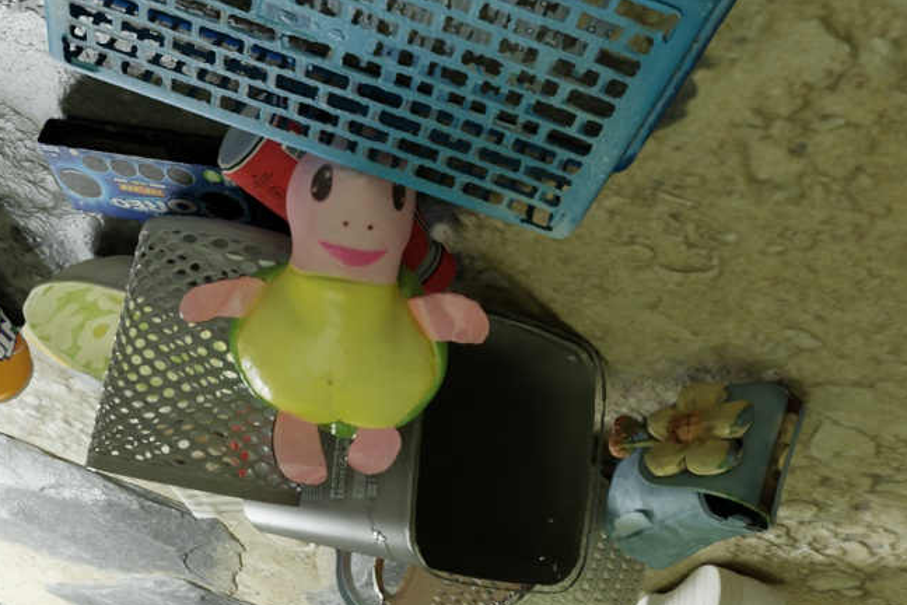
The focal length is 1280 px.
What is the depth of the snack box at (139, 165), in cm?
91.6
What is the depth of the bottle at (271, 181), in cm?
84.8
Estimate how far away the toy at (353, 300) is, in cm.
81.1
